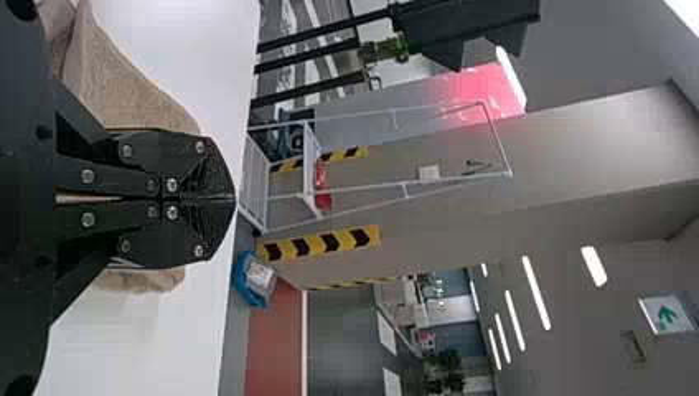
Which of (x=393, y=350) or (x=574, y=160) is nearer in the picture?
(x=574, y=160)

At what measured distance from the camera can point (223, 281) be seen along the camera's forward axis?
1.516ft

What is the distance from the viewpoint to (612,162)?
6.502 feet

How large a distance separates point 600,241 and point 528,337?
542.2cm

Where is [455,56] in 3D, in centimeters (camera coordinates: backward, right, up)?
(-203.5, 57.6, 79.6)

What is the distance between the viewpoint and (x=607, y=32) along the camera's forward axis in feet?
8.987

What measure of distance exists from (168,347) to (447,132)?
2258 millimetres

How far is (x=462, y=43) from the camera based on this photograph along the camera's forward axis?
1.958m

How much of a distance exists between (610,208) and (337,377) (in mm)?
2817

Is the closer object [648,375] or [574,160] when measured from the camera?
[574,160]

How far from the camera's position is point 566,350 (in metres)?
5.012

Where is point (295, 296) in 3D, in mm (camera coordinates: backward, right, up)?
(-2886, -476, -804)

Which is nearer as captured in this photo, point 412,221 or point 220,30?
point 220,30

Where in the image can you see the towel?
(124,88)

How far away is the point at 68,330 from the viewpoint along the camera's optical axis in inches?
10.35

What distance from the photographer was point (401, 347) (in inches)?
344.08

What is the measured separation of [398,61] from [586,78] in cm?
786.8

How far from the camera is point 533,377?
7169 mm
